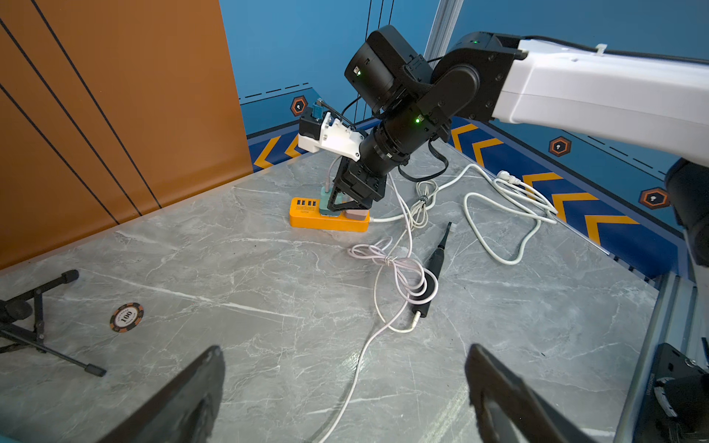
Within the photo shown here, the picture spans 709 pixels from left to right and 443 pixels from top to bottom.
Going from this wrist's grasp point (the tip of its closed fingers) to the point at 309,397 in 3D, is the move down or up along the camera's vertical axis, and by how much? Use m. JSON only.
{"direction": "down", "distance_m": 0.174}

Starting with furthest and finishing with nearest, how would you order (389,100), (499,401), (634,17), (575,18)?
(575,18) → (634,17) → (389,100) → (499,401)

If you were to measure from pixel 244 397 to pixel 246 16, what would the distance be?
1.763 feet

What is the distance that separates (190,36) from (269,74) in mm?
142

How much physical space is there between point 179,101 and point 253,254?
10.78 inches

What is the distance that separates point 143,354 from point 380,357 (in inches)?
12.91

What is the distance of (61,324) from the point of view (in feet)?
1.138

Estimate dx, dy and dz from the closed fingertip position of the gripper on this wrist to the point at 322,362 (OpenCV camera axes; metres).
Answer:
(-0.035, 0.145, 0.262)

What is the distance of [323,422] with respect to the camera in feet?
1.036

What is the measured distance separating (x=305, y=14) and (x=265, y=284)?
1.548 feet

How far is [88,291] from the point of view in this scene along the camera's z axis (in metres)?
0.378

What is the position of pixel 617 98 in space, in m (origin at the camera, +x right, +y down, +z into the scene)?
(0.218, -0.090, 0.199)

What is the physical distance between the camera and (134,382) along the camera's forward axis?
317mm

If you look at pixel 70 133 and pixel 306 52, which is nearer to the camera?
pixel 70 133

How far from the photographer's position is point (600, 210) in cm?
60.1

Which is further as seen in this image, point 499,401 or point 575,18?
point 575,18

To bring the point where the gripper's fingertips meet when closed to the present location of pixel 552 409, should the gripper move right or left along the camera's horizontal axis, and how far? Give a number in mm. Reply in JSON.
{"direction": "right", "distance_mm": 55}

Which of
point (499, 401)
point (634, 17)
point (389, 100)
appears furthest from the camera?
point (634, 17)

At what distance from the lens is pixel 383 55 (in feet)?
0.887

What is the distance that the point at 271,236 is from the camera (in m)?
0.478

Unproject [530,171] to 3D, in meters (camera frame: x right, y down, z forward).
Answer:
(0.508, -0.120, 0.687)

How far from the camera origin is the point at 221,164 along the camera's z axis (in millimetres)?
541

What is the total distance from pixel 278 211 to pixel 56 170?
33.2cm

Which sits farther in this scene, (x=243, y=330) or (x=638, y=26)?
(x=638, y=26)

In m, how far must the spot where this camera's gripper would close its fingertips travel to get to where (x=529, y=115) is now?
0.263

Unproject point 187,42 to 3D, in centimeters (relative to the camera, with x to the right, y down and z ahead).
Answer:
(-24.4, -25.1, 38.0)

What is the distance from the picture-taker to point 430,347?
1.272 ft
